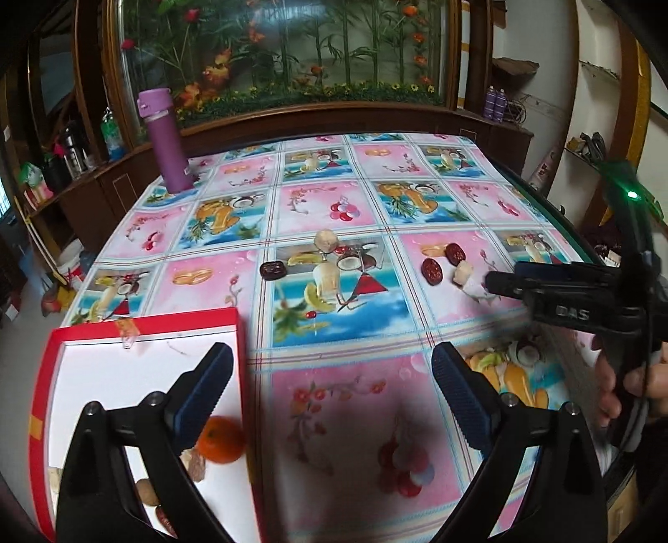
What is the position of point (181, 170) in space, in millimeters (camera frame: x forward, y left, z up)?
(407, 290, 204)

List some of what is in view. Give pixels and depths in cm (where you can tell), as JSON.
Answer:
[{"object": "glass plant display", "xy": [292, 54]}, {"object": "tangerine", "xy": [221, 438], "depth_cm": 12.2}, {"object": "red dates", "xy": [432, 271], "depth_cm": 24.1}, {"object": "purple bottle", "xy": [164, 142], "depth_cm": 35.0}, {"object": "red box", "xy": [240, 375], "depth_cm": 16.4}]

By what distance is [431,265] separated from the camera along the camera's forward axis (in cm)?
24.5

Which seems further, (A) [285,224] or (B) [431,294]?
(A) [285,224]

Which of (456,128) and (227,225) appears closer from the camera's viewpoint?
(227,225)

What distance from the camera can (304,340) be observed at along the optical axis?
0.686ft

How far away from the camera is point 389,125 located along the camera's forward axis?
113.6cm

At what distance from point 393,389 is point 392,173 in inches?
14.57

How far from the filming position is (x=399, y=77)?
1039 mm

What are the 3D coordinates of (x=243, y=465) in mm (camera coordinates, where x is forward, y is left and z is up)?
(130, 59, -127)

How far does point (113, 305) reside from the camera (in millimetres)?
234

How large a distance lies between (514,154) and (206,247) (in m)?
1.714

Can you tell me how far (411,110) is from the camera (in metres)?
1.084

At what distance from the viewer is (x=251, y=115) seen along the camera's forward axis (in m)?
0.995

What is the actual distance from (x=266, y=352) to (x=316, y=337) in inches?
1.71

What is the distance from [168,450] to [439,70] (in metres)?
1.649

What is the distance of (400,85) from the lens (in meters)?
1.063
